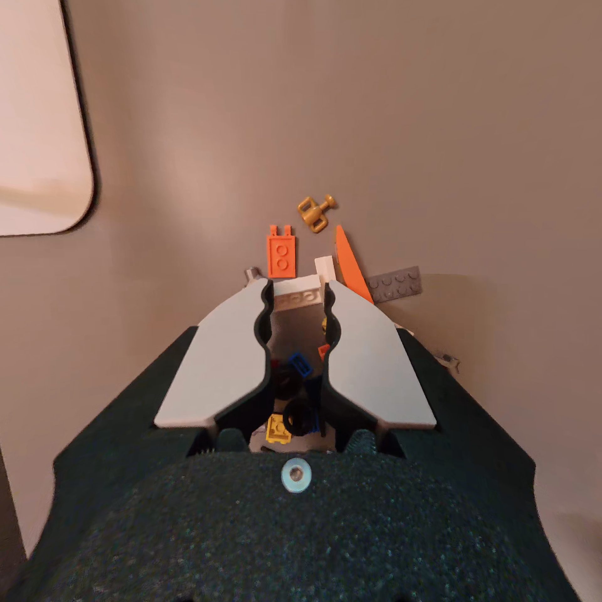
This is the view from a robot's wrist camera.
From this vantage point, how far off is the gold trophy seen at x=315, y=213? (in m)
Approx. 0.141 m.

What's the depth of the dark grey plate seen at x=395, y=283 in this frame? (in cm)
Approx. 15.3 cm.

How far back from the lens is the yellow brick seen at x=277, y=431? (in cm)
Approx. 16.3 cm.

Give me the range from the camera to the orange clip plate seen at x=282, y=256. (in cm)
Approx. 14.9 cm.

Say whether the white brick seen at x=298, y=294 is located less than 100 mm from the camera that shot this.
No.

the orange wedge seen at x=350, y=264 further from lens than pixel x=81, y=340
No.

